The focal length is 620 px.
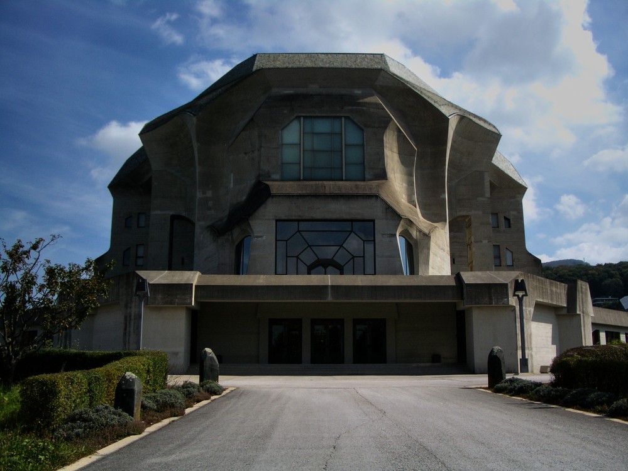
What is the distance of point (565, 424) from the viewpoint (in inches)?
441

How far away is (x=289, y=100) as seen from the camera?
123 feet

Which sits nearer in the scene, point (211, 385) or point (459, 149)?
point (211, 385)

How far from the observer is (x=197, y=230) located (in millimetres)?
38996

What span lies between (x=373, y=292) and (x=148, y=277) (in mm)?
10357

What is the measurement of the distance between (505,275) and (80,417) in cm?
2232

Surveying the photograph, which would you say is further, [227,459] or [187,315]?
[187,315]

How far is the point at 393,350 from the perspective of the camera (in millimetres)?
31924

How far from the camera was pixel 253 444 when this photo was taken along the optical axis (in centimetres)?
929

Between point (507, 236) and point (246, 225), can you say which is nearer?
point (246, 225)

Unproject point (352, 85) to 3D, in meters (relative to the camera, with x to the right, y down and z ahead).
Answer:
(2.34, -9.18, 37.97)

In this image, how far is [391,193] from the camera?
1419 inches

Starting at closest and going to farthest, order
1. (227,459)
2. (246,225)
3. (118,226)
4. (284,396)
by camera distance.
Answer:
(227,459)
(284,396)
(246,225)
(118,226)

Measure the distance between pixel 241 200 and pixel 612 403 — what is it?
1059 inches

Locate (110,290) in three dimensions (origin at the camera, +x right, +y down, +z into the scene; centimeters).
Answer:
(-986, 269, 3018)

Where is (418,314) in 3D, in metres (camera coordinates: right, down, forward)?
(5.45, 4.11, 32.28)

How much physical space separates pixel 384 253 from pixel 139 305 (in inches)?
563

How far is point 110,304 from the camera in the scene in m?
30.9

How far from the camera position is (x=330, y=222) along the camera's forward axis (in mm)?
34750

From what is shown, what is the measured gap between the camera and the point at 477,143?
41849 mm

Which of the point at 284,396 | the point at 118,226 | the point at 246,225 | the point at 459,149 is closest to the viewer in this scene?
the point at 284,396

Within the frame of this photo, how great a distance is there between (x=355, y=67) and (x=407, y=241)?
10.9 meters

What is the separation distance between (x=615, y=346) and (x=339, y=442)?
12783 mm
